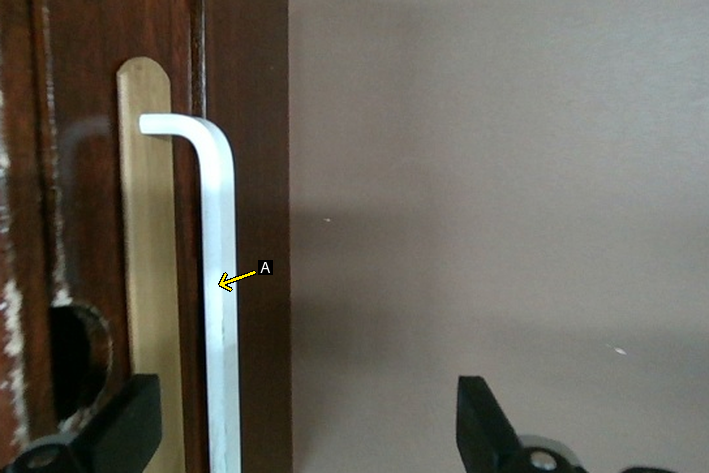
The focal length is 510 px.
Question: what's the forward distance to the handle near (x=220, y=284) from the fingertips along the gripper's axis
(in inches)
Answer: Approximately 0.9 inches

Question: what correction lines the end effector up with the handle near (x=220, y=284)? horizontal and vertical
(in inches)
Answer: Left by 1.3 inches and up by 1.3 inches

